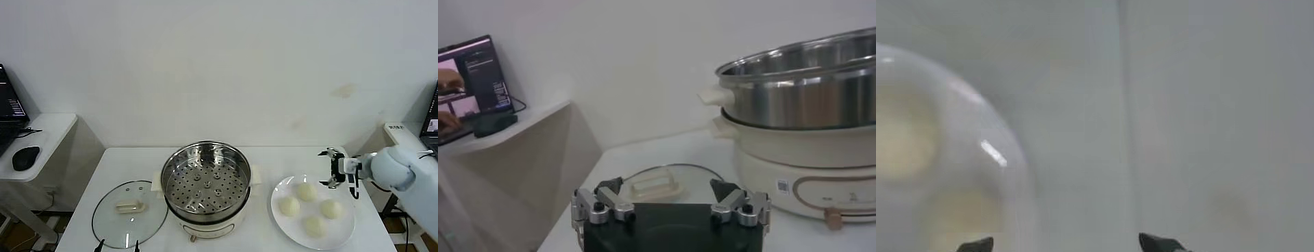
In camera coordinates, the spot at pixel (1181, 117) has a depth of 0.494 m.
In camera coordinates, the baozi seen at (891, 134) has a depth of 0.304 m.
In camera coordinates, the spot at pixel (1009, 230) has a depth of 0.361 m.
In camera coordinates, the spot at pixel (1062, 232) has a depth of 0.420 m.
